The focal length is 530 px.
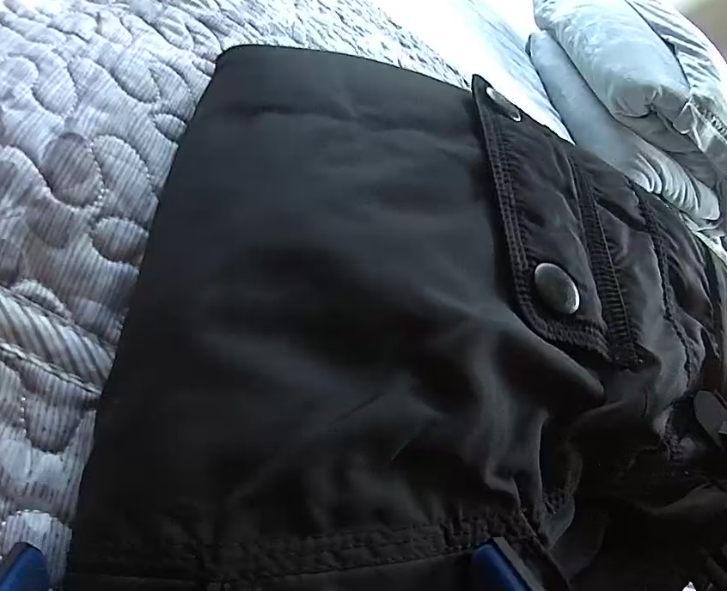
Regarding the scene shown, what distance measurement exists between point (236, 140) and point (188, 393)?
0.095 metres

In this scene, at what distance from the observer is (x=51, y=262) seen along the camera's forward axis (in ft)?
0.472

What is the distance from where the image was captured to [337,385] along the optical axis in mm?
127

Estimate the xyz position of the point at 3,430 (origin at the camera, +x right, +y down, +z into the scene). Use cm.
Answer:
(-9.4, 3.3, 11.1)

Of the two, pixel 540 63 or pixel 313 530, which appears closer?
pixel 313 530

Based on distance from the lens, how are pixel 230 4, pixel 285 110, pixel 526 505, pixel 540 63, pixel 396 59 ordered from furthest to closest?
pixel 540 63
pixel 396 59
pixel 230 4
pixel 285 110
pixel 526 505

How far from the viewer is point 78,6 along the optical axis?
0.693ft

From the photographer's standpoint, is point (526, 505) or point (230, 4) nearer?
point (526, 505)

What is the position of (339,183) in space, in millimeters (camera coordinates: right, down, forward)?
(-7, -35, 165)

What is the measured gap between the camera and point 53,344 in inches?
5.26

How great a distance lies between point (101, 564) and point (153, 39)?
0.813 feet

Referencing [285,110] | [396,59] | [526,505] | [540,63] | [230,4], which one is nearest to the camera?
[526,505]

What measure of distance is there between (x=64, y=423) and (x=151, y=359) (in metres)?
0.036

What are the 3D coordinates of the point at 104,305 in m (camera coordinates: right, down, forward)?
(-0.080, 0.001, 0.151)

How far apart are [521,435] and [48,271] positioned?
0.149m

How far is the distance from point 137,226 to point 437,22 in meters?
0.827

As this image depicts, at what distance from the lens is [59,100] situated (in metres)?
0.171

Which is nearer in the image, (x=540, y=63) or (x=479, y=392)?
(x=479, y=392)

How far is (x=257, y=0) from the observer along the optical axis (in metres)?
0.365

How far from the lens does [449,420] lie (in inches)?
5.04

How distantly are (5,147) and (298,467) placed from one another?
14.4cm

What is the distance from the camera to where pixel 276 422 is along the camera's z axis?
115mm

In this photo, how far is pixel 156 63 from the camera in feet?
0.737
